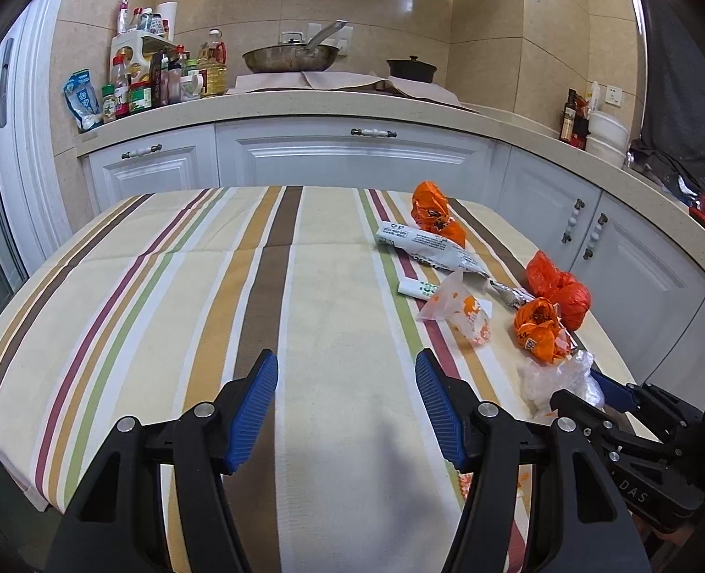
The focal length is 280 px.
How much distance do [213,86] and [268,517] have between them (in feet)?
3.458

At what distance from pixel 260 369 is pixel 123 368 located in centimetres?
15.3

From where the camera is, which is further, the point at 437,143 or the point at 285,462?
the point at 437,143

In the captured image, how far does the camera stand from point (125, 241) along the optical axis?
11.76 inches

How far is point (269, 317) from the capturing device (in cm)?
21.9

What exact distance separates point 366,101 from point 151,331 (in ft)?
2.129

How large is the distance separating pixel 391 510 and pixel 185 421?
114 mm

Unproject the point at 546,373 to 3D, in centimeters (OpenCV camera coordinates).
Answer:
(16.0, 7.2, 18.6)

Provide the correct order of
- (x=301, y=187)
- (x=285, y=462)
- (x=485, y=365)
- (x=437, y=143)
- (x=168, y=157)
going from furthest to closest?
(x=437, y=143), (x=168, y=157), (x=301, y=187), (x=485, y=365), (x=285, y=462)

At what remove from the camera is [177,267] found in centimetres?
26.1

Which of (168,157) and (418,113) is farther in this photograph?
(418,113)

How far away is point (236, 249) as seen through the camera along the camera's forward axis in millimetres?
295

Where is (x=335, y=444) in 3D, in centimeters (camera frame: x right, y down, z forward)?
(-0.9, 9.0, 14.3)

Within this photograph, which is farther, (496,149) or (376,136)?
(496,149)

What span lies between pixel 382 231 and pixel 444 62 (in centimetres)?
128.1

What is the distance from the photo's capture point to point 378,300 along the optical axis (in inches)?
9.68

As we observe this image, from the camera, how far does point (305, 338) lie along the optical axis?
0.206 meters

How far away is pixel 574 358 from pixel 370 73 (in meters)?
1.192

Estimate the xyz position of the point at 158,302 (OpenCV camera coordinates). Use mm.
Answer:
(-180, 15, 218)

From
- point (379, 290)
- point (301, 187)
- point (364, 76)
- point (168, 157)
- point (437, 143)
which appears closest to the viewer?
point (379, 290)

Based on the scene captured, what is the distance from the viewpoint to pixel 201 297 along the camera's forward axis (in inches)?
8.99

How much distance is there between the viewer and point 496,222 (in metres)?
0.436

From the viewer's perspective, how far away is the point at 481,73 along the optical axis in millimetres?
807
